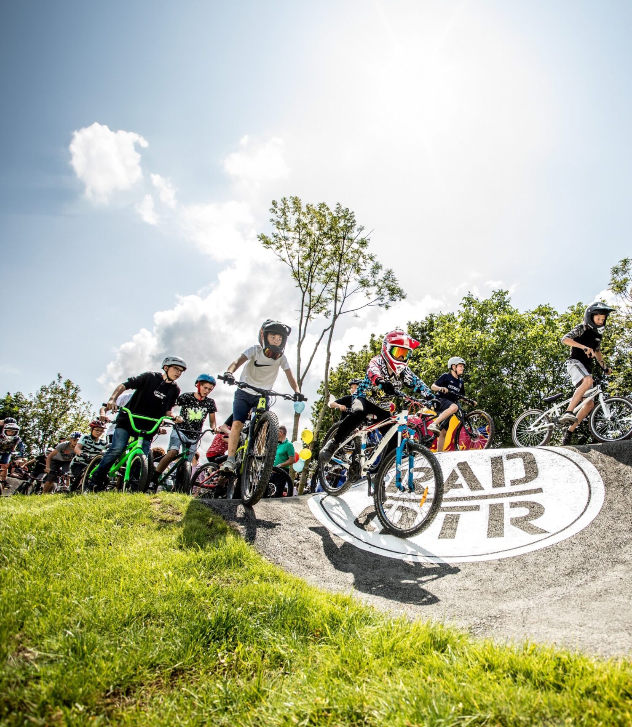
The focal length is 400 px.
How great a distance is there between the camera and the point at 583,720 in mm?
1644

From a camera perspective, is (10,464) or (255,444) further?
(10,464)

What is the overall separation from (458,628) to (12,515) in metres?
4.62

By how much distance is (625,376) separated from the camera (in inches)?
706

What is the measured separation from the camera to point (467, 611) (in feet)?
11.0

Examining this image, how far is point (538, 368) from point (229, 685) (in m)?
22.1

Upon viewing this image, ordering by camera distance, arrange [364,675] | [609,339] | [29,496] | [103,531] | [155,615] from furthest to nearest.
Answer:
1. [609,339]
2. [29,496]
3. [103,531]
4. [155,615]
5. [364,675]

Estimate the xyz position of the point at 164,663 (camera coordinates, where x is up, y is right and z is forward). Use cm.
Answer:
(-163, -82, 219)

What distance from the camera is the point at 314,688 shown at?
6.68 ft

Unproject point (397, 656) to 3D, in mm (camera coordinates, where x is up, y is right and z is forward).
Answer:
(-1700, 473, 2346)

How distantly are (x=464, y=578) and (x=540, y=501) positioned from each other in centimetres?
243

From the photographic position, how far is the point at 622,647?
94.3 inches

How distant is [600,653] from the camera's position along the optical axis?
2.35 metres

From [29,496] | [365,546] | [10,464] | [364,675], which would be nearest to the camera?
[364,675]

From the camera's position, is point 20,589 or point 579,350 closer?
point 20,589

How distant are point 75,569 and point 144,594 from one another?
780mm

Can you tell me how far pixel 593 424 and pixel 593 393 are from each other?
1.84 feet

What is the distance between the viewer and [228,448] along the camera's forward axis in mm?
6125

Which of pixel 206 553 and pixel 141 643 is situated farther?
pixel 206 553

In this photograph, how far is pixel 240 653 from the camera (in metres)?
2.34

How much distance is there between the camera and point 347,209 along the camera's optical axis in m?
18.6

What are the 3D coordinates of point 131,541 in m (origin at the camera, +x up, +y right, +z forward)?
(-1.78, -1.85, 4.05)

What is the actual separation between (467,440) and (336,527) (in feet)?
15.8
